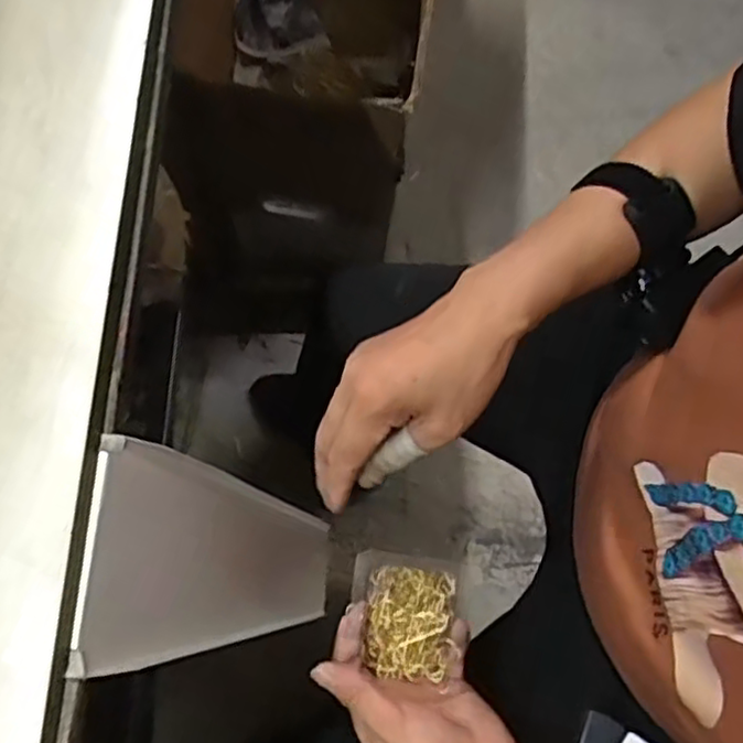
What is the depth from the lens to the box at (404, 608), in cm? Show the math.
Opposite edges: (404, 554), (404, 681)
Physical size parallel to the image plane ≈ 8.2 cm
Size in the image = 681 - 554 = 127 px
Focal length ≈ 740 px
Distance = focal length × physical size / size in the image = 740 × 8.2 / 127 = 47.8 cm
